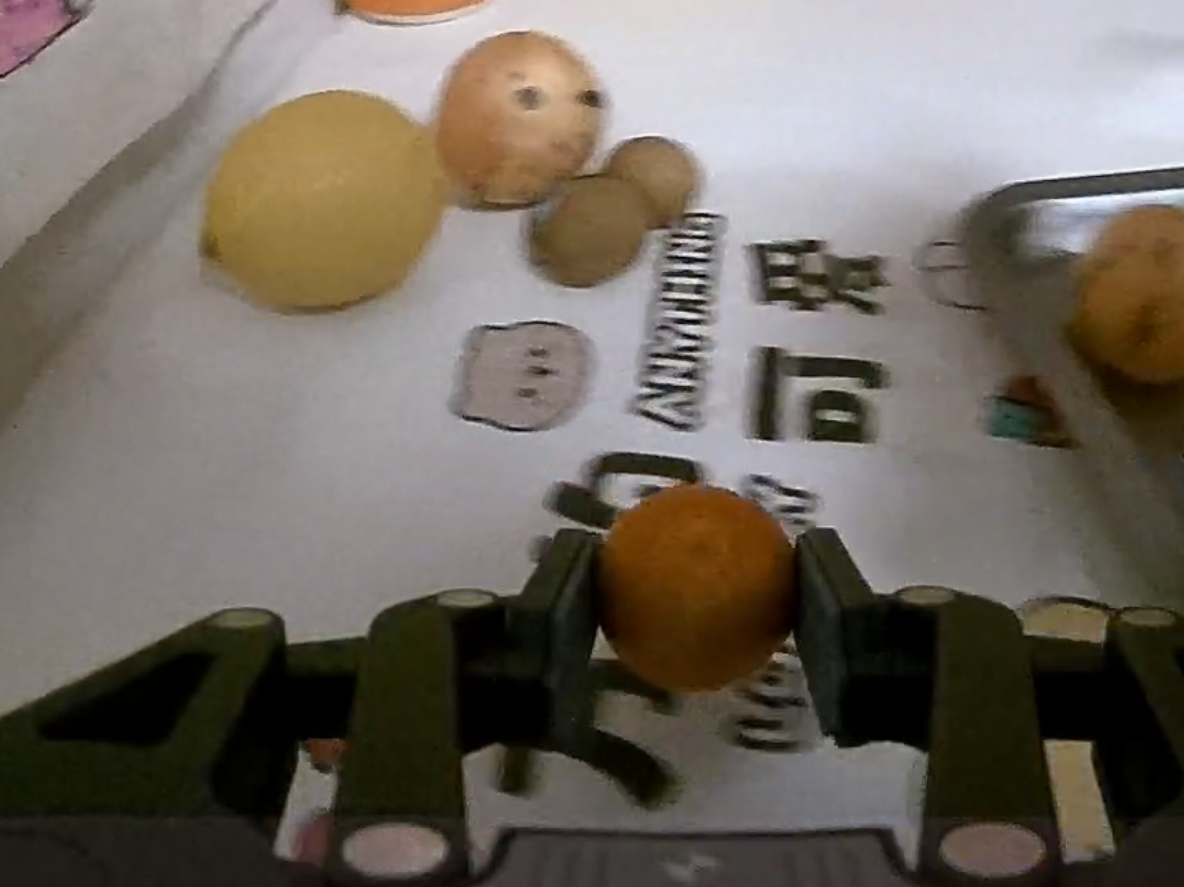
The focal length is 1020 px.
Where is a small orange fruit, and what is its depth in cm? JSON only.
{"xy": [695, 603], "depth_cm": 14.0}
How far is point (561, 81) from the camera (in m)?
0.287
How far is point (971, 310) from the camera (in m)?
0.273
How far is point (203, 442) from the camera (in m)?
0.223
